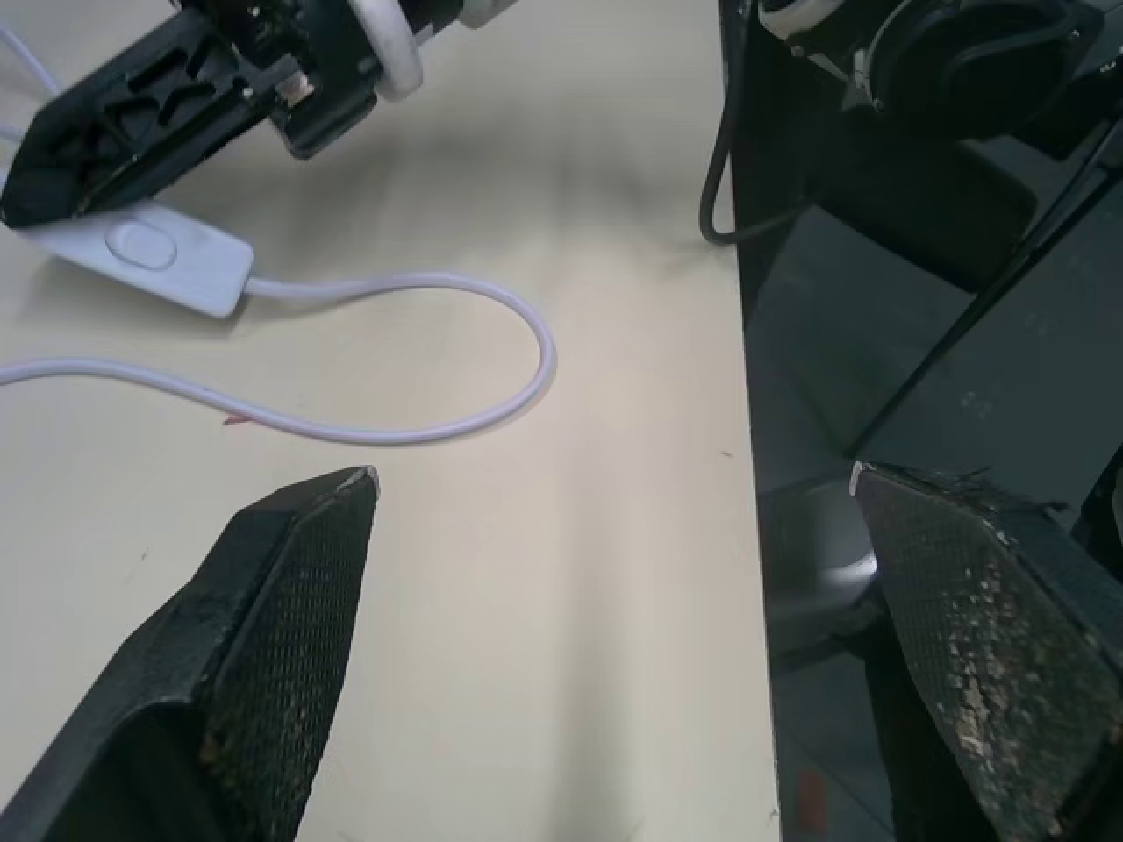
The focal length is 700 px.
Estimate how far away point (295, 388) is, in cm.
21.4
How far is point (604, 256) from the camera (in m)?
0.288
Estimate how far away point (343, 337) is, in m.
0.230
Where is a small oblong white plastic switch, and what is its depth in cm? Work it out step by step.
Position in the image: (150, 255)
Opposite edges: (123, 281), (154, 203)
Apparent span = √((154 − 123)² + (281 − 203)²) = 84 px
Physical span ≈ 2.6 cm
Distance from the camera = focal length × physical span / apparent span = 700 × 2.6 / 84 = 21.7 cm
